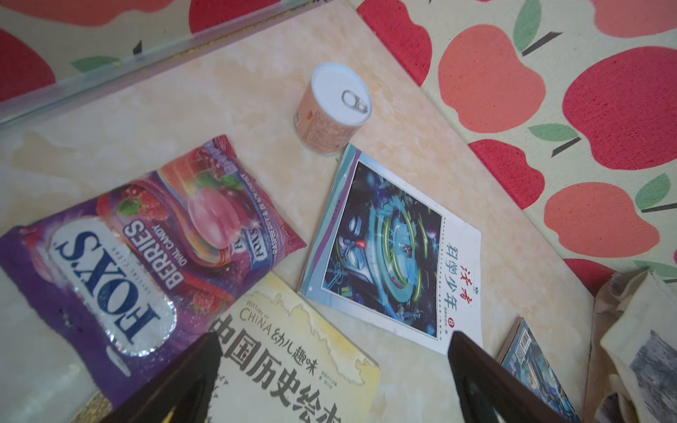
<question>Describe the move, relative to the hand, that would put the fingertips at the small can at pixel x=333, y=106.
(1) left 1 millimeter, up 64 millimeters and forward 207 millimeters
(2) left 1 millimeter, down 64 millimeters and forward 207 millimeters</question>
<answer>(1) left 1 millimeter, up 64 millimeters and forward 207 millimeters</answer>
<question>Please state the horizontal and vertical adjustment that aligns the gripper's axis with the yellow history book at pixel x=293, y=358.
(1) left 37 millimeters and up 123 millimeters
(2) left 37 millimeters and down 123 millimeters
(3) right 37 millimeters and up 123 millimeters
(4) right 37 millimeters and down 123 millimeters</question>
<answer>(2) left 37 millimeters and down 123 millimeters</answer>
<question>Is the purple candy bag at pixel x=139, y=249 located on the left relative to the gripper in this image?
(1) No
(2) Yes</question>
<answer>(2) Yes</answer>
<question>What is the fingertip distance to the white science magazine at pixel x=388, y=249?
(1) 114 millimeters
(2) 210 millimeters
(3) 388 millimeters</question>
<answer>(2) 210 millimeters</answer>
<question>After going 90 millimeters forward, am I still short of the yellow history book at pixel x=293, y=358?
(1) Yes
(2) No</question>
<answer>(2) No</answer>
